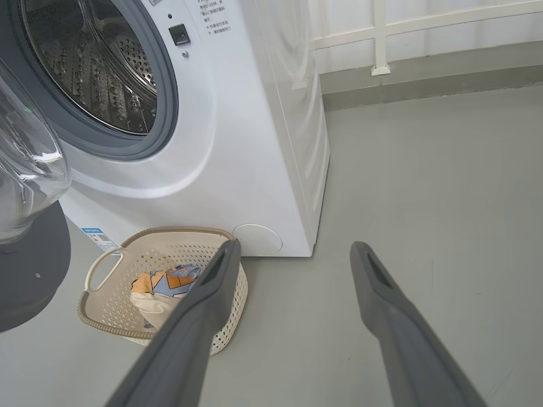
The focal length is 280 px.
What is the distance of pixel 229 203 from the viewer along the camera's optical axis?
513 mm

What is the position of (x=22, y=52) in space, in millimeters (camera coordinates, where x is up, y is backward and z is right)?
(245, -454, -402)

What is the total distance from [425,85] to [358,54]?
29.4cm

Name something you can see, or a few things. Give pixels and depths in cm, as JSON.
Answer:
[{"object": "basket", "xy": [100, 313], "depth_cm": 52.4}, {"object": "low kerb", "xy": [462, 74], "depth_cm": 88.3}]

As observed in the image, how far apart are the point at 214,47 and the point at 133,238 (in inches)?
16.91

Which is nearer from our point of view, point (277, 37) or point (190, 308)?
point (190, 308)

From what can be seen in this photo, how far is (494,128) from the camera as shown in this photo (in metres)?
0.742

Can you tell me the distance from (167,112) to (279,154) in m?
0.178

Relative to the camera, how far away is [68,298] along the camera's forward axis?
0.711 metres

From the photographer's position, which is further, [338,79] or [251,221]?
[338,79]

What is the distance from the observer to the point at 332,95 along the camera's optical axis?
3.413 ft

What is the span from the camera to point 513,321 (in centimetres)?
39.2

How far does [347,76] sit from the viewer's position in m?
1.103

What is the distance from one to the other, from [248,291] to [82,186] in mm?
395

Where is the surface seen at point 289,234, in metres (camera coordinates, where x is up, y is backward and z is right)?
(-0.060, -0.533, 0.036)

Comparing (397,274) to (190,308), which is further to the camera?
(397,274)

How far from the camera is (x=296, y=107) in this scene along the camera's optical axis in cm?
48.0

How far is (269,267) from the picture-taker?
605 mm
